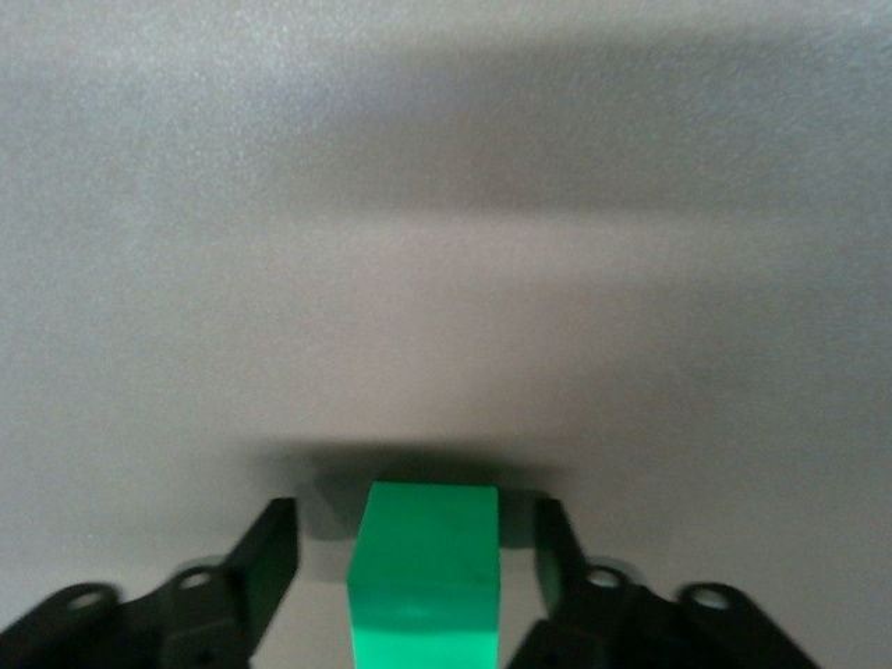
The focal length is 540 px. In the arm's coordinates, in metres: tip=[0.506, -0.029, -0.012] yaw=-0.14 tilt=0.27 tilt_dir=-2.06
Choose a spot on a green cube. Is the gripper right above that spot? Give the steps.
Green cube: at (423, 579)
Going straight down, the gripper lands at: (416, 544)
Gap right in the picture ~ 0.009 m
Gap up in the picture ~ 0.025 m (measured parallel to the ground, though from here the point appears below the landing spot)
Picture right, in the arm's axes = (cos(yaw), sin(yaw)) = (cos(-0.14), sin(-0.14)) = (0.990, -0.140)
Picture up, in the arm's axes = (-sin(yaw), cos(yaw)) = (0.140, 0.990)
Move = gap right * picture right + gap up * picture up = 0.009 * (0.990, -0.140) + 0.025 * (0.140, 0.990) = (0.012, 0.023) m
New position = tip + move = (0.506, -0.029) + (0.012, 0.023) = (0.518, -0.006) m
Distance to move = sqrt(0.012**2 + 0.023**2) = 0.026 m
Lined up (within 0.02 m)? 0.026 >= 0.02, so no
